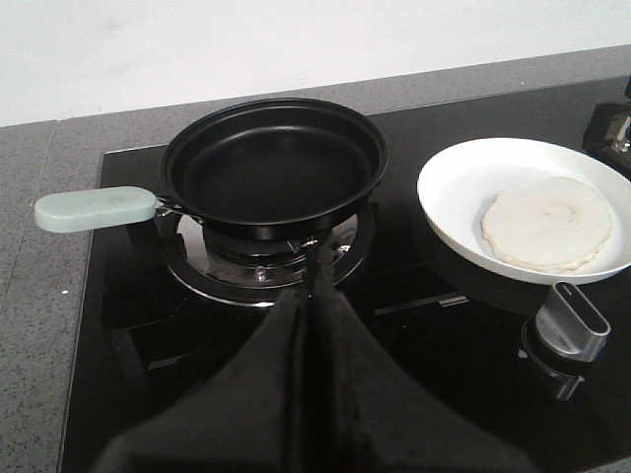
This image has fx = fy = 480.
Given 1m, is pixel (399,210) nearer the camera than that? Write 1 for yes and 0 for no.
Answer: 1
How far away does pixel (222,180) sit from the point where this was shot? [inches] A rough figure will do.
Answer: 15in
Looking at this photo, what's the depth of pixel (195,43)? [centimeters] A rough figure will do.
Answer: 57cm
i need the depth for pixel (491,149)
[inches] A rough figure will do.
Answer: 19in
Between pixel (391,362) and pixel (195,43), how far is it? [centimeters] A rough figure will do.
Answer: 56cm
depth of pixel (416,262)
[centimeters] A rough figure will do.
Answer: 39cm
